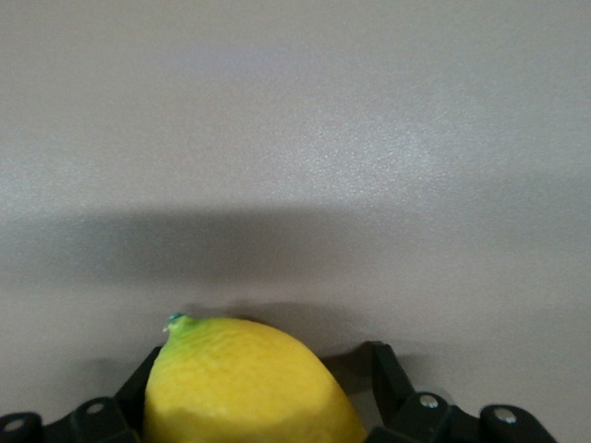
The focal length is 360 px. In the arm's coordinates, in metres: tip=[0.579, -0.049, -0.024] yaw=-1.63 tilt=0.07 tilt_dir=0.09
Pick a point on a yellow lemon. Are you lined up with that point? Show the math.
Yellow lemon: pixel (245, 382)
Where the gripper would land: (274, 352)
Gap right in the picture ≈ -0.006 m
Gap up in the picture ≈ 0.013 m, ignoring height (the point only appears below the landing spot because of the viewpoint)
Picture right, in the arm's axes = (cos(yaw), sin(yaw)) = (cos(-1.63), sin(-1.63)) = (-0.059, -0.998)
Picture up, in the arm's axes = (-sin(yaw), cos(yaw)) = (0.998, -0.059)
Move = gap right × picture right + gap up × picture up = -0.006 × (-0.059, -0.998) + 0.013 × (0.998, -0.059) = (0.013, 0.005) m
Target = tip + move = (0.579, -0.049) + (0.013, 0.005) = (0.592, -0.044) m
Length of the move = √(0.013² + 0.005²) = 0.014 m
Lined up (within 0.02 m)? 0.014 < 0.02, so yes
